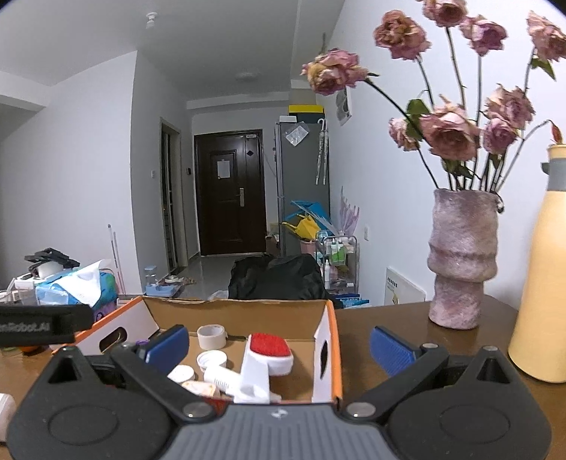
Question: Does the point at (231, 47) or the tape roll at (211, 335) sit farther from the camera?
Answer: the point at (231, 47)

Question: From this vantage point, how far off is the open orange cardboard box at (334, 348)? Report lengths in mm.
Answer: 264 mm

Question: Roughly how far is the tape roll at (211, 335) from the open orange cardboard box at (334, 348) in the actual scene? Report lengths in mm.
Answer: 235 mm

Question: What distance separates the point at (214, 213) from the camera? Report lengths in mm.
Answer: 4684 mm

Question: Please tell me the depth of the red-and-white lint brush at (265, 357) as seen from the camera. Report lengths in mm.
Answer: 270 mm

